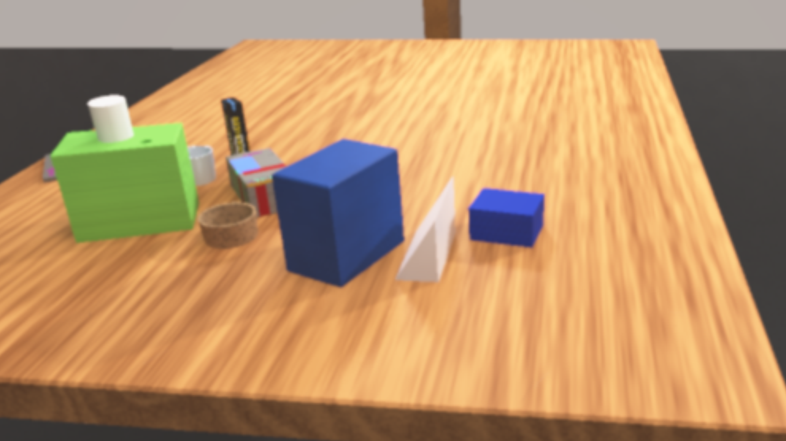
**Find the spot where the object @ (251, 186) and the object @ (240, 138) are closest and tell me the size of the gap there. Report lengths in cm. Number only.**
0.9

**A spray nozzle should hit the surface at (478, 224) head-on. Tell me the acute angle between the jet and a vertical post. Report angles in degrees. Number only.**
90

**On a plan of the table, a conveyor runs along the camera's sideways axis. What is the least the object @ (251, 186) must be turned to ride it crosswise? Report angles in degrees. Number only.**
21

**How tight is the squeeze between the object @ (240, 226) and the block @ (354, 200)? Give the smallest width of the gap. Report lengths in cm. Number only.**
5.5

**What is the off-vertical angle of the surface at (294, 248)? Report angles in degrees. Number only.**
0

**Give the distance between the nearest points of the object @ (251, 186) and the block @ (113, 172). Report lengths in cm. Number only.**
3.1

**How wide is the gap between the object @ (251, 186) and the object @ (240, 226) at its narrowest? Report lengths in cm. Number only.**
1.0

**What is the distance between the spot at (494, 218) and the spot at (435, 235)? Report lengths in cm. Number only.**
6.7

